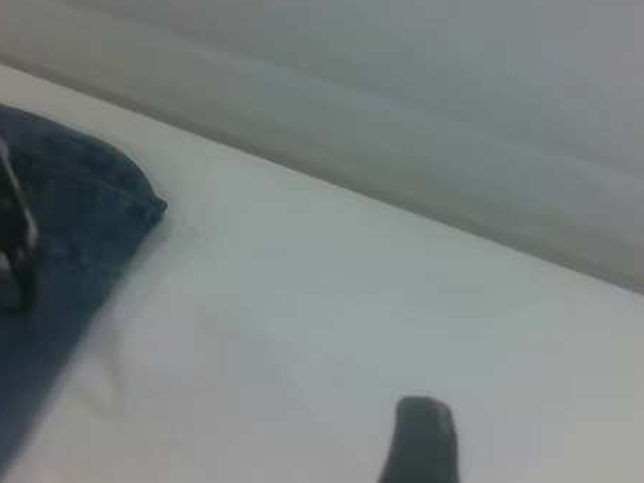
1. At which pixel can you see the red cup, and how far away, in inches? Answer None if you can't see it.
None
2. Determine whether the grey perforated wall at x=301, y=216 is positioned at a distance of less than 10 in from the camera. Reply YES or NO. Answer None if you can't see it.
None
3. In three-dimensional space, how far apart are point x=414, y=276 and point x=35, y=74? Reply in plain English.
The distance of point x=414, y=276 from point x=35, y=74 is about 15.2 in.
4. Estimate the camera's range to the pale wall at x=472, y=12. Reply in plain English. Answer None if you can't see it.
The camera is separated from the pale wall at x=472, y=12 by 23.3 in.
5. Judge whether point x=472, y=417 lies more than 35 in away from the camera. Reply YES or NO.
NO.
